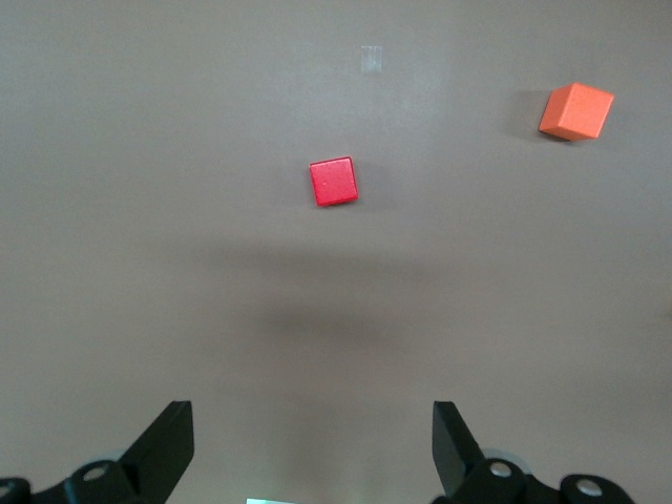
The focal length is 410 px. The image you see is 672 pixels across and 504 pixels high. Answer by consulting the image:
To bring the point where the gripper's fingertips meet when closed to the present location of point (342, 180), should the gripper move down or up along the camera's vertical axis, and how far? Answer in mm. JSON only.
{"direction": "up", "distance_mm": 150}

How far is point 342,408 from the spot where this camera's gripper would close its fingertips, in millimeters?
452

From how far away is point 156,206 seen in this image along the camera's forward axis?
521 mm

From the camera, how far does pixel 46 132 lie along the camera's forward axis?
1.642 feet

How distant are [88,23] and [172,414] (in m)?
0.53

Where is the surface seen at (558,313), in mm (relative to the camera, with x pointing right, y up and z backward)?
(300, -78, -555)

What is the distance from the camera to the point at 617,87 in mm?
490

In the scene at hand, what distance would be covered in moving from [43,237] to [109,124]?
0.581ft

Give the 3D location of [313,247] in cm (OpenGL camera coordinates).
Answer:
(-3.4, 1.2, -53.4)

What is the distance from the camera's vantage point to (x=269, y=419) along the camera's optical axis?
0.59 meters

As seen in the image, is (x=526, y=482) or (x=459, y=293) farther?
(x=459, y=293)

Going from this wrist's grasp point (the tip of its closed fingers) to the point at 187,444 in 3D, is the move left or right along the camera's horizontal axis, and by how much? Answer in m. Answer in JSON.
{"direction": "left", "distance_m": 0.045}

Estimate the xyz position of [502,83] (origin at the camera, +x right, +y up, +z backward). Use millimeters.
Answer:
(197, 209, -489)

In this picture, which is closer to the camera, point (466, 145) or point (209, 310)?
point (466, 145)

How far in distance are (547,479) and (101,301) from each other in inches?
27.66

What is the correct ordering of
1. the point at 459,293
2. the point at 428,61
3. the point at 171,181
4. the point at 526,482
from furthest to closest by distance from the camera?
1. the point at 459,293
2. the point at 171,181
3. the point at 428,61
4. the point at 526,482

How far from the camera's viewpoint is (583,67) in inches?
19.07

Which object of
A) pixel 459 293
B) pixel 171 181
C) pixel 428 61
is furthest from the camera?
pixel 459 293

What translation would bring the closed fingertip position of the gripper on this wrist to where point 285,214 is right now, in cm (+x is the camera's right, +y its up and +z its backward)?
(-5.9, 11.6, -36.0)

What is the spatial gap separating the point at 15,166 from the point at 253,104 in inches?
12.36

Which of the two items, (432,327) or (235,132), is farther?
(432,327)

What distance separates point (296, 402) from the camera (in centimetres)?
58.5

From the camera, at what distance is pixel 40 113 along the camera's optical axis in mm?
495

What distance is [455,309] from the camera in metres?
0.55

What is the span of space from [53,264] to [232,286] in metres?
0.24

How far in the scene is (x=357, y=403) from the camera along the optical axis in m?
0.58

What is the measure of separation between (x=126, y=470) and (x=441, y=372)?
0.52 m
